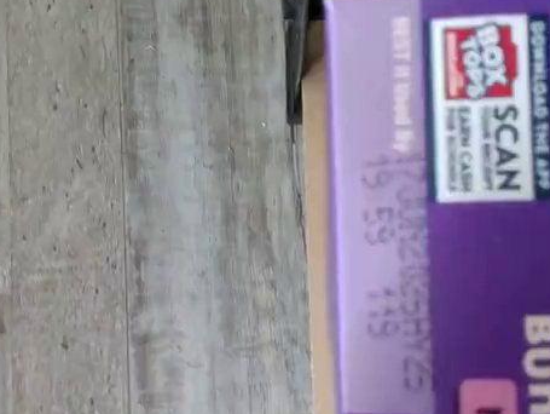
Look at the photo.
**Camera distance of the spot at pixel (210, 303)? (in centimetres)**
36.9

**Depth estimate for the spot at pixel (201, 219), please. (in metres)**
0.371

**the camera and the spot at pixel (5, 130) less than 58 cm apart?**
yes

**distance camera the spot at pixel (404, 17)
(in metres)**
0.100

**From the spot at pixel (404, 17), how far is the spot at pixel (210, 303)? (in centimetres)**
28.4

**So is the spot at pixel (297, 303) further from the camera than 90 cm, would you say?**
no

